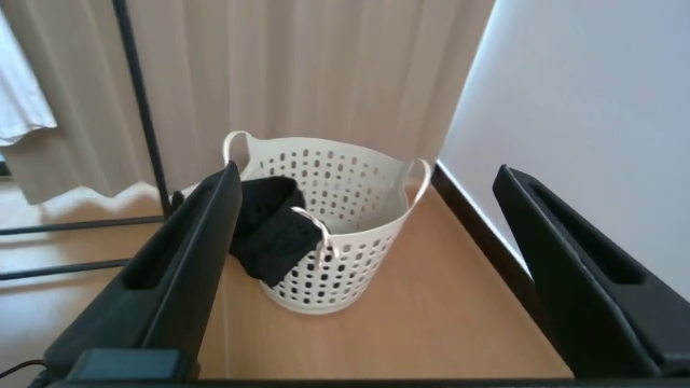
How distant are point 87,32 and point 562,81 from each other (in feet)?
3.828

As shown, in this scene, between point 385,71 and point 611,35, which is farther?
point 385,71

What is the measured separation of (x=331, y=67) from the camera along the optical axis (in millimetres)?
1018

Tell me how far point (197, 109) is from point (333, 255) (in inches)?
25.40

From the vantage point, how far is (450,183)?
131.2 cm

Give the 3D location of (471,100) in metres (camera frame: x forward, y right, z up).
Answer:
(1.168, 0.431, 0.312)

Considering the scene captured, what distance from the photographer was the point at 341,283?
2.614 feet

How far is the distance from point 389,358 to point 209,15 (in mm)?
948

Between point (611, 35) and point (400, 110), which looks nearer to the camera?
point (611, 35)

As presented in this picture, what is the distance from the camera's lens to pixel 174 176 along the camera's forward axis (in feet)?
3.642

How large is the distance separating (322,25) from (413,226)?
2.291 ft

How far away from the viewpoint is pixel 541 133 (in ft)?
2.998

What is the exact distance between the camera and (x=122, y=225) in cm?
103.1

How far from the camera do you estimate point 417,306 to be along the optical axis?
0.955 meters

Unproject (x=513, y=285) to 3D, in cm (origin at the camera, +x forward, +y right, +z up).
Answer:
(103.2, 50.6, -27.1)

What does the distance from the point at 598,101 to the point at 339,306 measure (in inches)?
30.07

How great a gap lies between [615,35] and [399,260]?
75.8cm

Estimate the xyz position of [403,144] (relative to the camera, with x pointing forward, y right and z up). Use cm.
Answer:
(130.1, 22.6, 18.1)

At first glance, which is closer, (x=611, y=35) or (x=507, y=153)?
(x=611, y=35)

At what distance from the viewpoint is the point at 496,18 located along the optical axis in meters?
1.039

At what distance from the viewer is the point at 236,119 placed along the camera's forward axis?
1.033 metres
